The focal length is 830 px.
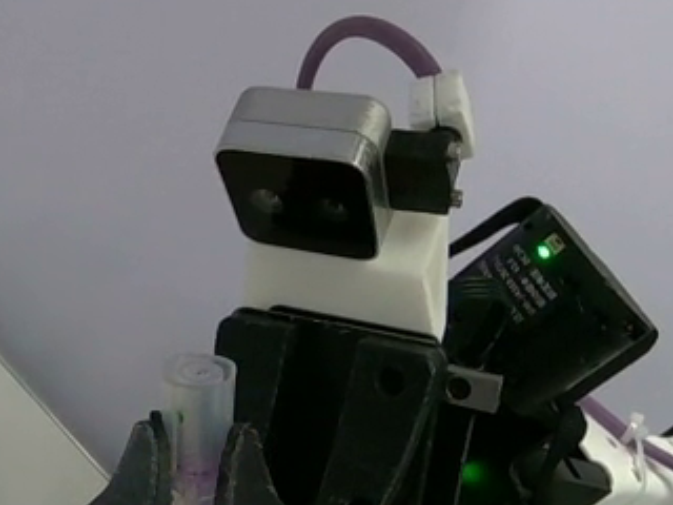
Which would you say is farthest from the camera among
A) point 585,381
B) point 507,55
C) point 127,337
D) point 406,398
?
point 127,337

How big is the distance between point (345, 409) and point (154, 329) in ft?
1.953

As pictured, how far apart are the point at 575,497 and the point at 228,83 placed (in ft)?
1.604

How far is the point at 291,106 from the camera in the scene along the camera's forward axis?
0.701 ft

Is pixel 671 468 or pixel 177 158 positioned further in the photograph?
pixel 177 158

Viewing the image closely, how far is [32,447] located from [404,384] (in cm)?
56.6

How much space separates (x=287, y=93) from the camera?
0.710 feet

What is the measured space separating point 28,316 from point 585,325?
2.035 feet

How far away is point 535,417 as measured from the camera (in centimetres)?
31.3

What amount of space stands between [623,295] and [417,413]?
0.336 ft

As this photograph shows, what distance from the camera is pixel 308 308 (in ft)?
0.775

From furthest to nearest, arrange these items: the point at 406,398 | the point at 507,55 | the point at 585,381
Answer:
the point at 507,55
the point at 585,381
the point at 406,398

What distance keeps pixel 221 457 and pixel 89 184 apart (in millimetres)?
652

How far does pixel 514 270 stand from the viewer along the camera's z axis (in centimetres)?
28.0

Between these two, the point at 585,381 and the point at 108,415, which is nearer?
the point at 585,381

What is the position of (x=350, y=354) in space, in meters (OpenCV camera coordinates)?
(0.003, 0.027, 0.217)

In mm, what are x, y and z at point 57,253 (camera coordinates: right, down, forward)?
(-260, 0, 749)

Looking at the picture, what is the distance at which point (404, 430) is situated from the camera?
0.200 metres

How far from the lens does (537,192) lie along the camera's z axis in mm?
757

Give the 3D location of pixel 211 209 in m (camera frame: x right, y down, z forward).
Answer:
(-0.114, -0.038, 0.745)

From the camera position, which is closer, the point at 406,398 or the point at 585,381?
the point at 406,398

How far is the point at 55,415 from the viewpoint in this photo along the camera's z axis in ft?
2.569

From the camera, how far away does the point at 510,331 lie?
276 mm
